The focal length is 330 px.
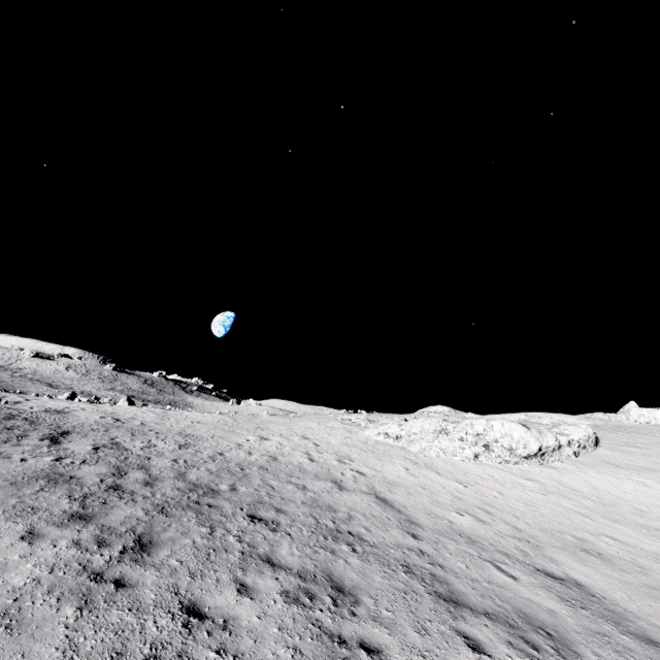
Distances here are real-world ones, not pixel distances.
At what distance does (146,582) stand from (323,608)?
308cm

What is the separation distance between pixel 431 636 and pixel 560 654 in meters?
2.44

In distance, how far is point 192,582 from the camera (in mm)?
5848

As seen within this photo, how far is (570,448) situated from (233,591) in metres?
22.4

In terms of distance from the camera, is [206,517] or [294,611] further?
[206,517]

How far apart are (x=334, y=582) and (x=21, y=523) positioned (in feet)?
20.9

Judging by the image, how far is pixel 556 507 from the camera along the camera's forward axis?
46.6ft

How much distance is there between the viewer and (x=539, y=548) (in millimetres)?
10461

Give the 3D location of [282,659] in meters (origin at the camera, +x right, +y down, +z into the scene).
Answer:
(-0.67, 4.62, 4.62)

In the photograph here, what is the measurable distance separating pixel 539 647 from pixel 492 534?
5292 mm

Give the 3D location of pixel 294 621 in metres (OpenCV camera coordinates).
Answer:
(-0.59, 4.80, 5.44)

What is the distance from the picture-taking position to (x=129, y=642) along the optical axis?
14.3 ft

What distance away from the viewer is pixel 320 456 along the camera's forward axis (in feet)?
61.7

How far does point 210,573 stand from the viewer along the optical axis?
6.20 metres

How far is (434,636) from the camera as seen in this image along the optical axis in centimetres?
575

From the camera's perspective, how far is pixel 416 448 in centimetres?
2153

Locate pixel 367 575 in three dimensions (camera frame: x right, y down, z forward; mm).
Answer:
(830, 5421, 7273)

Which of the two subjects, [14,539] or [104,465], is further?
[104,465]

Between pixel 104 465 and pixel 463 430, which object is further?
pixel 463 430

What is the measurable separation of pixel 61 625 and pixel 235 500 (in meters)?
5.99

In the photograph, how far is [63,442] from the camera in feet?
44.3

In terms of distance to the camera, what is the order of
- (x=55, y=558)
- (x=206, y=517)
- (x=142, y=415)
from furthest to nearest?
(x=142, y=415) > (x=206, y=517) > (x=55, y=558)

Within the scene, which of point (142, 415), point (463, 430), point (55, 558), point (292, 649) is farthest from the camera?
point (142, 415)
